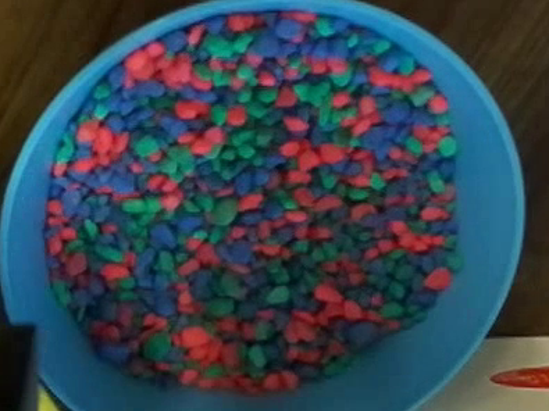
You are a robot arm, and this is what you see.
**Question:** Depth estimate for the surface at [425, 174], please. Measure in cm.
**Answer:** That's 37.1 cm.

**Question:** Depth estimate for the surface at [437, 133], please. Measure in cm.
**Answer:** That's 36.1 cm.

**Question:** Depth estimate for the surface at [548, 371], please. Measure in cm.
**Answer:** That's 43.6 cm.

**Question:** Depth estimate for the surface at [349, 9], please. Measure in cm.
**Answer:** That's 31.7 cm.

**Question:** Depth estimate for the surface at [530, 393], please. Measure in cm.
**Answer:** That's 42.2 cm.

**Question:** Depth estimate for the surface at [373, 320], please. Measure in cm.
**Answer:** That's 38.9 cm.

